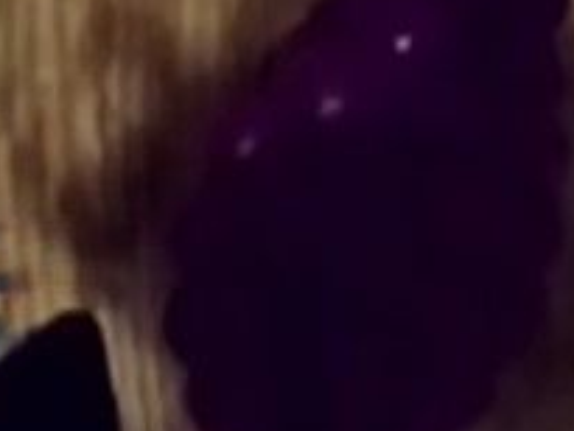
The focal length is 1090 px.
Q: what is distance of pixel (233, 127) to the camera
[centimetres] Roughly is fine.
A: 17 centimetres.
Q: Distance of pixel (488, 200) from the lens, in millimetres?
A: 165 millimetres.
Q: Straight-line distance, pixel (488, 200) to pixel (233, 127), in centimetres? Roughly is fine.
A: 4 centimetres.
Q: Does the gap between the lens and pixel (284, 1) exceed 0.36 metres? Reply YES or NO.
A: NO.
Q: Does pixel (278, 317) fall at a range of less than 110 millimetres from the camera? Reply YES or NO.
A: NO.
